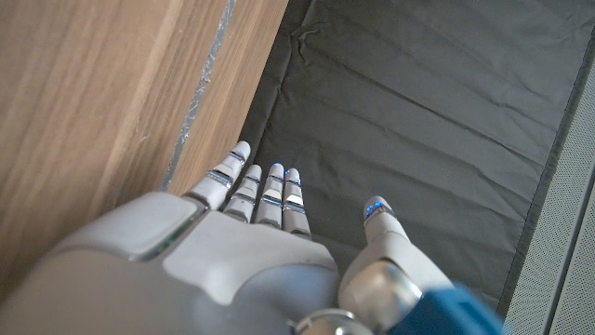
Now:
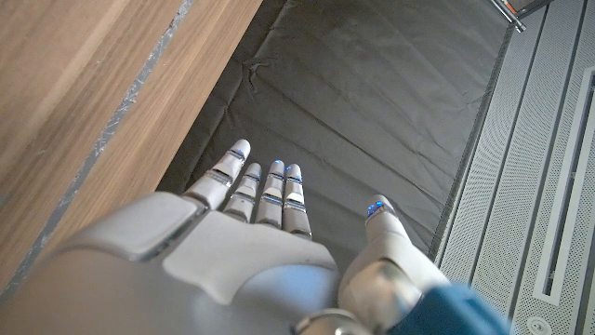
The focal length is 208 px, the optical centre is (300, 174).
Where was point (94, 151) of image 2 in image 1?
[181, 137]
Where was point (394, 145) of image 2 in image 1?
[472, 100]
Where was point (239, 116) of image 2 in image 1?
[292, 94]
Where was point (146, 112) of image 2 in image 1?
[216, 94]
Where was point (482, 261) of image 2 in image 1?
[588, 233]
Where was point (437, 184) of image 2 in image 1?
[532, 141]
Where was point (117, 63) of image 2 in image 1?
[195, 34]
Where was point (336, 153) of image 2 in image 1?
[401, 118]
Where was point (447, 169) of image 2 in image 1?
[546, 121]
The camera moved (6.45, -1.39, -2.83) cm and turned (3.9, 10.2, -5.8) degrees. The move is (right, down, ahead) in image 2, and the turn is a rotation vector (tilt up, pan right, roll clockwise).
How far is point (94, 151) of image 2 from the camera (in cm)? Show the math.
In image 1: (181, 137)
Lens distortion: small
Without the rotation = (181, 137) rotated by (-3.9, -10.2, 5.8) degrees = (132, 132)
Shift in x = 132 − 94 = 38 px
Pixels from centre = 132 − 300 = -168 px
Depth = (focal length × move right − pixels from centre × move ahead) ÷ shift = (208 × 6.45 − (-168) × (-2.83)) ÷ 38 = (1341.6 − 475.44) ÷ 38 = 866.16 ÷ 38 = 22.8 cm
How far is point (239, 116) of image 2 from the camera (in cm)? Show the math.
In image 1: (292, 94)
Lens distortion: small
Without the rotation = (292, 94) rotated by (-3.9, -10.2, 5.8) degrees = (262, 106)
Shift in x = 262 − 239 = 23 px
Pixels from centre = 262 − 300 = -38 px
Depth = (focal length × move right − pixels from centre × move ahead) ÷ shift = (208 × 6.45 − (-38) × (-2.83)) ÷ 23 = (1341.6 − 107.54) ÷ 23 = 1234.06 ÷ 23 = 53.7 cm
